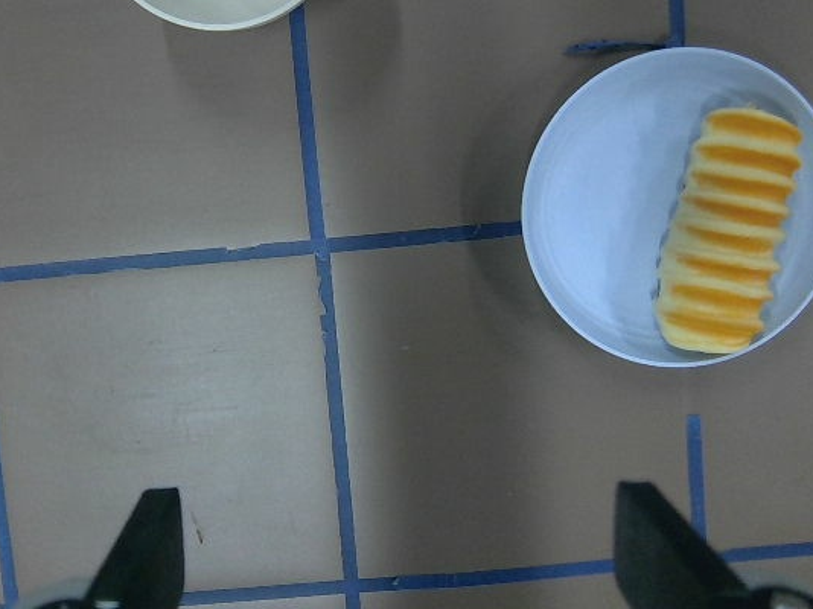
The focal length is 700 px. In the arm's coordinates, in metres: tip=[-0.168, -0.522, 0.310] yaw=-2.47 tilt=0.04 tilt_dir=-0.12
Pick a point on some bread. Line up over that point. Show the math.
Bread: at (731, 251)
Going straight down, the gripper lands at: (369, 293)
Gap right in the image ≈ 0.223 m
Gap up in the image ≈ 0.031 m
Image right, in the arm's axes = (cos(yaw), sin(yaw)) = (cos(-2.47), sin(-2.47)) = (-0.783, -0.622)
Image up, in the arm's axes = (-sin(yaw), cos(yaw)) = (0.622, -0.783)
Move = gap right × image right + gap up × image up = 0.223 × (-0.783, -0.622) + 0.031 × (0.622, -0.783) = (-0.155, -0.163) m
Target = tip + move = (-0.168, -0.522) + (-0.155, -0.163) = (-0.323, -0.685) m
Distance to move = √((-0.155)² + (-0.163)²) = 0.225 m
Lined up before the move (within 0.02 m)? 0.225 ≥ 0.02, so no
